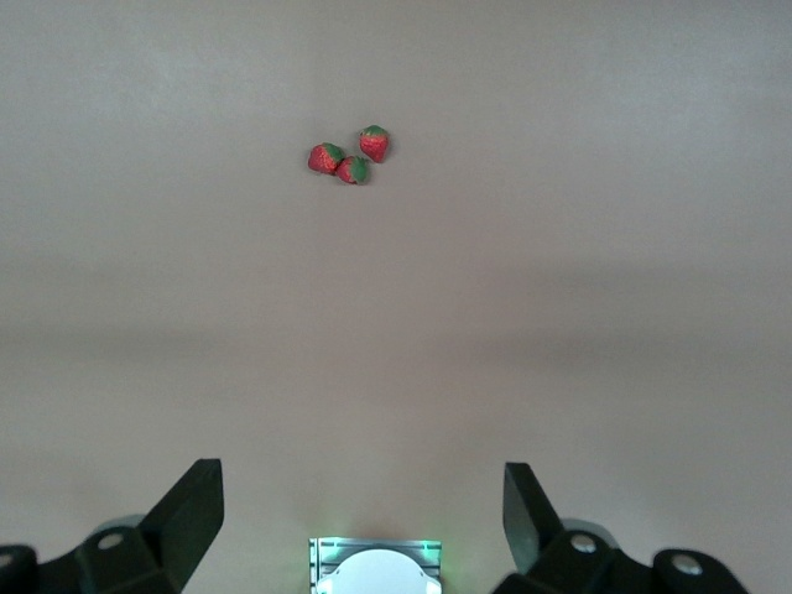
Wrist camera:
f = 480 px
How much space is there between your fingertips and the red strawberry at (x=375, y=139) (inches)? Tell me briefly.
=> 16.7 inches from the fingertips.
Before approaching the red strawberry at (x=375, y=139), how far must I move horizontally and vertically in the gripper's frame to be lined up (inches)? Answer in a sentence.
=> Move 0.4 inches left and 7.5 inches up.
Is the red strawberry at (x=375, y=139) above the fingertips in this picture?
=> Yes.
